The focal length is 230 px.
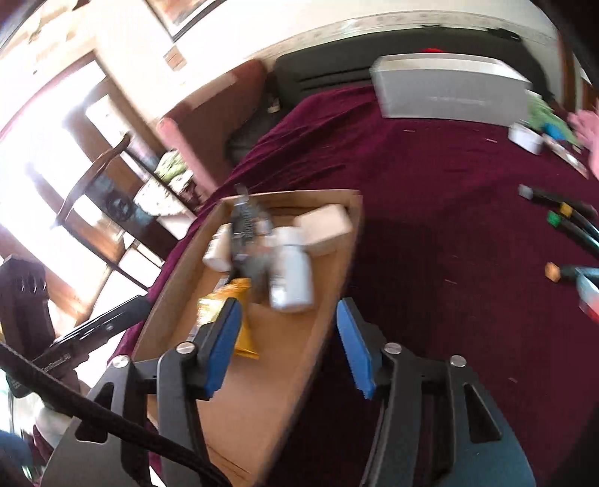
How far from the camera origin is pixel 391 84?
0.29 metres

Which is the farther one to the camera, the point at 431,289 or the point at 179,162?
the point at 179,162

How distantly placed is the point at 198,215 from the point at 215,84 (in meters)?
1.24

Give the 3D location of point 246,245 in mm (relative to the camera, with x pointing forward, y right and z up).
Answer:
(224, -40, 1)

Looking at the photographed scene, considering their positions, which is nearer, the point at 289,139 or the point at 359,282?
the point at 359,282

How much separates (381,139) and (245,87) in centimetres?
138.2

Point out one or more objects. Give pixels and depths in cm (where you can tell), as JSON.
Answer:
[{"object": "black snack bag", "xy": [247, 229], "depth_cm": 23.8}, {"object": "beige block", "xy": [326, 225], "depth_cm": 23.0}, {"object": "cardboard tray", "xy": [337, 262]}, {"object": "grey box", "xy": [449, 90], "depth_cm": 23.7}, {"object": "yellow cracker packet", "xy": [221, 298]}]

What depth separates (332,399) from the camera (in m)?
0.15

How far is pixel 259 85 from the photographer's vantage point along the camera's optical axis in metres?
1.35

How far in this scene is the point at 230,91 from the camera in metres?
1.20

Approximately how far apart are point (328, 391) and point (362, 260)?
0.13m

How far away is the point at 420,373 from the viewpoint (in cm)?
6.5

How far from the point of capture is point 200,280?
296mm

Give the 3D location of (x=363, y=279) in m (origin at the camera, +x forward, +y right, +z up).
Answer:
(0.207, 0.071, -0.030)

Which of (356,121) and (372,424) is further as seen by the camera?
(356,121)

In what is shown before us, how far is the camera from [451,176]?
22.4cm

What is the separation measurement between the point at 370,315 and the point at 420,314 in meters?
0.04

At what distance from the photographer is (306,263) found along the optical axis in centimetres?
21.4
